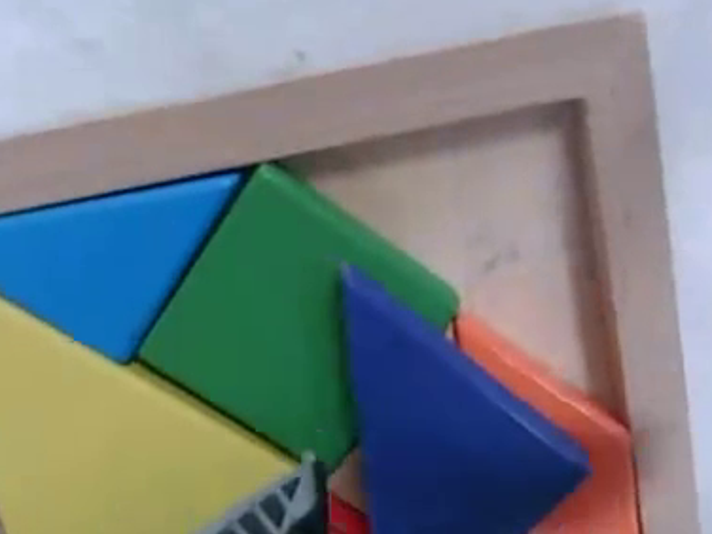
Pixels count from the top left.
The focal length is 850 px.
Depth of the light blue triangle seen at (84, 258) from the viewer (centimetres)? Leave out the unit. 12.6
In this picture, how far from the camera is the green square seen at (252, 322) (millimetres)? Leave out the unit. 128
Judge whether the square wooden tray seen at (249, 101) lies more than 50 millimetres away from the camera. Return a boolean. true
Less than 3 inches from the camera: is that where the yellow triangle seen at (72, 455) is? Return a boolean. false
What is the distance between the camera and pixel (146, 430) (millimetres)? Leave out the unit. 132
